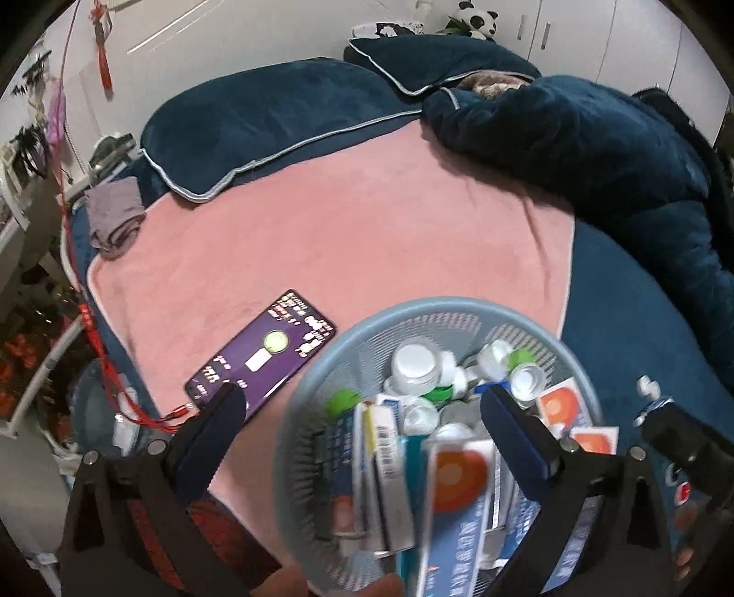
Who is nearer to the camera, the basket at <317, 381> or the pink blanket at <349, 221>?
The basket sits closer.

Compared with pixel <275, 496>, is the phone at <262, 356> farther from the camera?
Yes

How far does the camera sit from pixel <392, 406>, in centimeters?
That's 21.0 centimeters.

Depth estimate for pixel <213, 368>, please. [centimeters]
24.0 centimeters from the camera.

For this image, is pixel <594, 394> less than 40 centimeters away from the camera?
Yes

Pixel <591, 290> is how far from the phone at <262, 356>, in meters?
It's about 0.487 meters.

